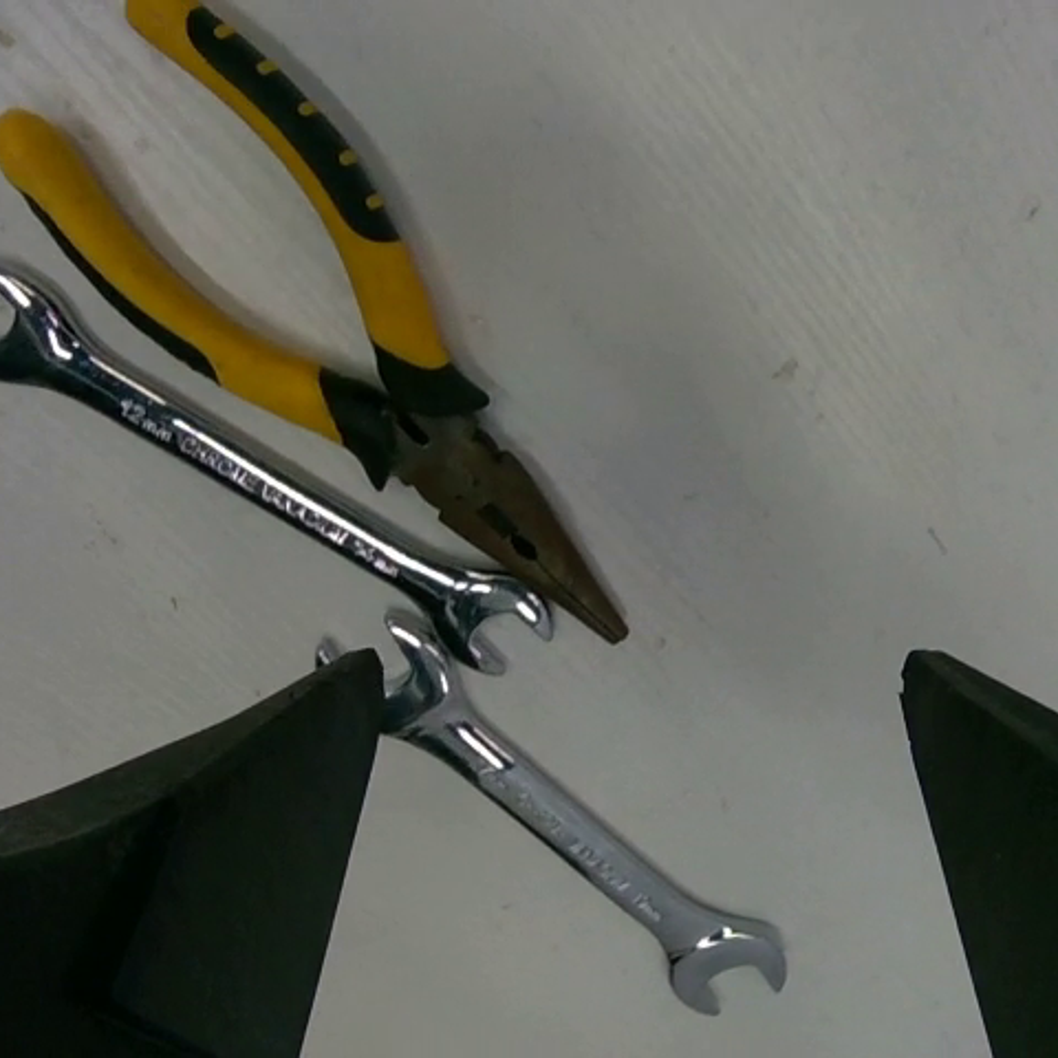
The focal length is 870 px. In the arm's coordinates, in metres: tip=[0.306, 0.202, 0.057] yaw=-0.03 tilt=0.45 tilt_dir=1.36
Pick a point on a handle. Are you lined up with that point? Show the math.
Handle: pixel (38, 159)
Where the gripper would land: (615, 519)
Offset right in the picture ≈ -0.108 m
Offset up in the picture ≈ 0.083 m
Picture right, in the arm's axes = (cos(yaw), sin(yaw)) = (cos(-0.03), sin(-0.03)) = (1.000, -0.030)
Picture up, in the arm's axes = (-sin(yaw), cos(yaw)) = (0.030, 1.000)
Move = offset right × picture right + offset up × picture up = -0.108 × (1.000, -0.030) + 0.083 × (0.030, 1.000) = (-0.106, 0.086) m
Target = tip + move = (0.306, 0.202) + (-0.106, 0.086) = (0.200, 0.288) m
Distance to move = √((-0.106)² + 0.086²) = 0.136 m
Lined up (within 0.02 m)? 0.136 ≥ 0.02, so no
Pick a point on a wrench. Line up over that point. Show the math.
Wrench: pixel (430, 715)
Where the gripper would land: (615, 519)
Offset right in the picture ≈ -0.050 m
Offset up in the picture ≈ -0.054 m
Picture right, in the arm's axes = (cos(yaw), sin(yaw)) = (cos(-0.03), sin(-0.03)) = (1.000, -0.030)
Picture up, in the arm's axes = (-sin(yaw), cos(yaw)) = (0.030, 1.000)
Move = offset right × picture right + offset up × picture up = -0.050 × (1.000, -0.030) + (-0.054) × (0.030, 1.000) = (-0.052, -0.052) m
Target = tip + move = (0.306, 0.202) + (-0.052, -0.052) = (0.254, 0.150) m
Distance to move = √((-0.052)² + (-0.052)²) = 0.074 m
Lined up before the move (within 0.02 m)? 0.074 ≥ 0.02, so no
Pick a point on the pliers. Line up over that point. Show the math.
Pliers: pixel (415, 430)
Where the gripper would land: (615, 519)
Offset right in the picture ≈ -0.045 m
Offset up in the picture ≈ 0.027 m
Picture right, in the arm's axes = (cos(yaw), sin(yaw)) = (cos(-0.03), sin(-0.03)) = (1.000, -0.030)
Picture up, in the arm's axes = (-sin(yaw), cos(yaw)) = (0.030, 1.000)
Move = offset right × picture right + offset up × picture up = -0.045 × (1.000, -0.030) + 0.027 × (0.030, 1.000) = (-0.044, 0.028) m
Target = tip + move = (0.306, 0.202) + (-0.044, 0.028) = (0.262, 0.230) m
Distance to move = √((-0.044)² + 0.028²) = 0.052 m
Lined up before the move (within 0.02 m)? 0.052 ≥ 0.02, so no
